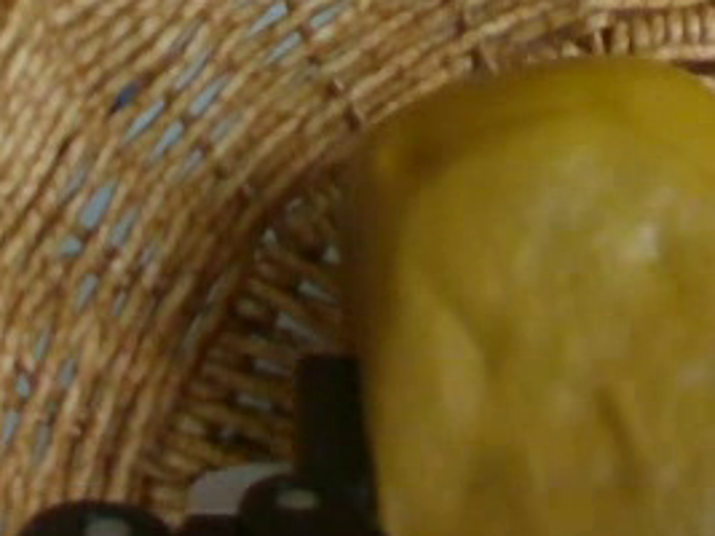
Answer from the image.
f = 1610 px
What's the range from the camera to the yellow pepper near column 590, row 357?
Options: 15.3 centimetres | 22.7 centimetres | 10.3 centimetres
15.3 centimetres

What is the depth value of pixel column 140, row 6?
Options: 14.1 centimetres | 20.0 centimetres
20.0 centimetres

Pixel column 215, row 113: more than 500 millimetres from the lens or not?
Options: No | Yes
No

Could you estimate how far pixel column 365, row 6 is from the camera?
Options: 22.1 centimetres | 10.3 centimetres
22.1 centimetres

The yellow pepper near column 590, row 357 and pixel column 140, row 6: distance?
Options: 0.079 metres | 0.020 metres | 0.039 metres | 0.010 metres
0.079 metres

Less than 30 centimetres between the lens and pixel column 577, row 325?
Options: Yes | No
Yes

